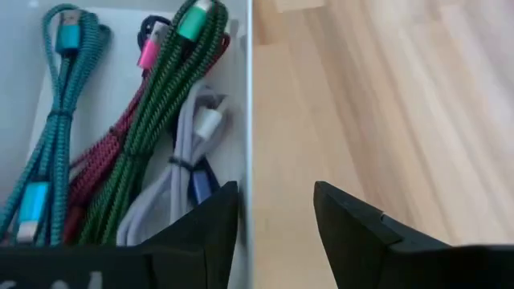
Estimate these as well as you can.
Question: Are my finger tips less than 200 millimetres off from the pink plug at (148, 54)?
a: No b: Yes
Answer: b

